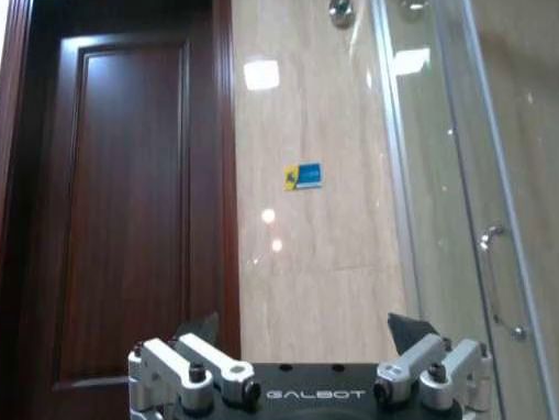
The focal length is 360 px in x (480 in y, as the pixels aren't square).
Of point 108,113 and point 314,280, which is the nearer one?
point 314,280

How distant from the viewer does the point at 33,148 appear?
1.24 meters

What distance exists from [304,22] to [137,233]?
778 millimetres

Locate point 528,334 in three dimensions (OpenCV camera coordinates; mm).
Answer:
(433, 162, 610)

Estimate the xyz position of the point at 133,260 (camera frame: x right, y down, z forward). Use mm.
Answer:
(-477, 122, 1177)

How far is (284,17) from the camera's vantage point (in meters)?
1.23

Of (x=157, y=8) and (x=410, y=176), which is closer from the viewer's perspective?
(x=410, y=176)

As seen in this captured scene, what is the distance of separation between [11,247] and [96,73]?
537mm

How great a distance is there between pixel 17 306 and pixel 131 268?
354 mm

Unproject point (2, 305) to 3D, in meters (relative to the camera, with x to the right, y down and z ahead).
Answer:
(-0.831, 0.214, 1.082)

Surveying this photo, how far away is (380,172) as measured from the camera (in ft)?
3.63

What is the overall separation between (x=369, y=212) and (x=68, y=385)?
0.99m

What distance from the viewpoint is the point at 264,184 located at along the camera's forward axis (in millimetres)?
1102

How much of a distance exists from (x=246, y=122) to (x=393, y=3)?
58.9cm

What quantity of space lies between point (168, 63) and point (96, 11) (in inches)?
12.56

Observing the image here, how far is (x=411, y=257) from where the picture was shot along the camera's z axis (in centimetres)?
104.7

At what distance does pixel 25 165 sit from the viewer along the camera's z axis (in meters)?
1.21

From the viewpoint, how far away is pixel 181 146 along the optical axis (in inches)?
49.24

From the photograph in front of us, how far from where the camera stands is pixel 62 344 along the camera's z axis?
112.2cm

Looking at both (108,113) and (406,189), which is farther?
(108,113)

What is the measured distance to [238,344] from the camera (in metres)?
0.99
